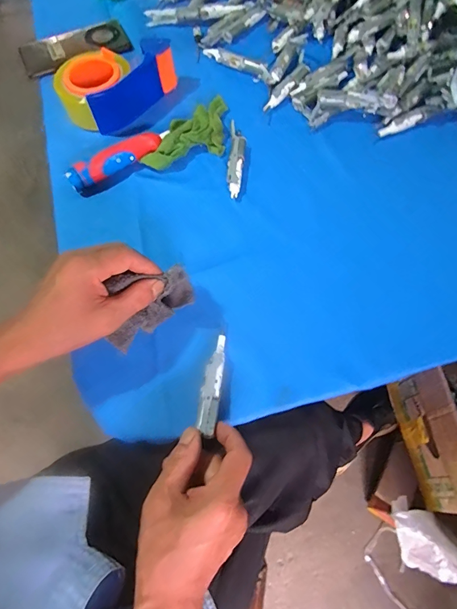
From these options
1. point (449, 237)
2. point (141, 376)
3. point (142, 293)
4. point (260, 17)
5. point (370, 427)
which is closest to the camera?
point (142, 293)

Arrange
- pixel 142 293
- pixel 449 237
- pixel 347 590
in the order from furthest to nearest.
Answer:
pixel 347 590 → pixel 449 237 → pixel 142 293

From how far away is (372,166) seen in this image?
20.08 inches

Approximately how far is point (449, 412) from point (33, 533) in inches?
23.29

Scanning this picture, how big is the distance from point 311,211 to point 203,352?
0.235m

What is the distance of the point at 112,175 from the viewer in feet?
1.600

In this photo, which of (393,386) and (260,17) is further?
(393,386)

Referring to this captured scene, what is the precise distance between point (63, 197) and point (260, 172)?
0.839 feet

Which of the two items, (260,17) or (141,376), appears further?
(260,17)

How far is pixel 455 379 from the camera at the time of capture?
0.783 m

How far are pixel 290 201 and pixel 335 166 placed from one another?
84 mm

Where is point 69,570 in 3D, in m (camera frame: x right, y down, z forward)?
(-0.136, 0.227, 0.322)

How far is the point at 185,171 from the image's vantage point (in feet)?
1.648

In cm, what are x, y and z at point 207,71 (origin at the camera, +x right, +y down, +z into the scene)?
(-3.2, -35.4, 57.3)

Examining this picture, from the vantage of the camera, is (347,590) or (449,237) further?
(347,590)

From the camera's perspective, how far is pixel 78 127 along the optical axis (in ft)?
1.696

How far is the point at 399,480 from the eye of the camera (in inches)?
29.83

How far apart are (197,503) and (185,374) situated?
13.1 centimetres

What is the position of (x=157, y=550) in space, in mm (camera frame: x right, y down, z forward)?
(-54, 186, 286)

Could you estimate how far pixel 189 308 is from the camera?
0.421 metres

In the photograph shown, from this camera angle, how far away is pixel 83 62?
19.87 inches

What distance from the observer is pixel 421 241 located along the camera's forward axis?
1.590ft

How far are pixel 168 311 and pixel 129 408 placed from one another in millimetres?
108
